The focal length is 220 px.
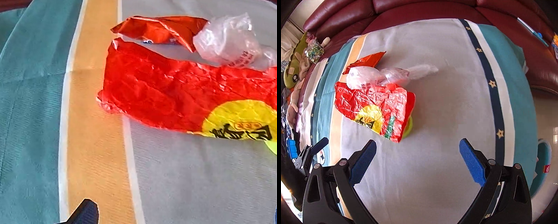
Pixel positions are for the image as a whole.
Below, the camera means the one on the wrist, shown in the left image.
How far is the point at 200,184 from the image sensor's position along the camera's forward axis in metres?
0.146

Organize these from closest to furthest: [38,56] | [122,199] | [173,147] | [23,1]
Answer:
[122,199] → [173,147] → [38,56] → [23,1]

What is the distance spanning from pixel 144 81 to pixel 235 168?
0.327ft

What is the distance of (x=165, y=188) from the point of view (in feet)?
0.474

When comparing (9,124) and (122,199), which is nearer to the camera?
(122,199)

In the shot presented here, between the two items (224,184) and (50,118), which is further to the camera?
(50,118)

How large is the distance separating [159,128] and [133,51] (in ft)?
0.229

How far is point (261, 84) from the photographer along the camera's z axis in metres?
0.177

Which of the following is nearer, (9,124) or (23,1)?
(9,124)

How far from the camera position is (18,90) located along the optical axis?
0.645 ft

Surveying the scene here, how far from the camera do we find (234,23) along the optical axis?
0.503ft

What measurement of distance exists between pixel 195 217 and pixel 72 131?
11.2 cm

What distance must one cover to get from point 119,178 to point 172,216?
0.044m

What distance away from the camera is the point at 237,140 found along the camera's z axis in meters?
0.168

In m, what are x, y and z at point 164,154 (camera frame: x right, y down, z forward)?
(0.019, 0.031, 0.160)

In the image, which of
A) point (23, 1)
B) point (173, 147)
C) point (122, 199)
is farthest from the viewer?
point (23, 1)

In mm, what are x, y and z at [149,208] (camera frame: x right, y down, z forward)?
(6, 63, 136)

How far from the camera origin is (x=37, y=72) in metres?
0.209

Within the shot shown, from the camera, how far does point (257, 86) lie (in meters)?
0.178

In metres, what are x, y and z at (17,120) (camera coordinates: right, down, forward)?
(-0.108, 0.004, 0.177)

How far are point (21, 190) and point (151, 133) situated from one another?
110mm

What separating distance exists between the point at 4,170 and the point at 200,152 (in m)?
0.158

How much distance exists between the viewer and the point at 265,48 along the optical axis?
18.4 centimetres
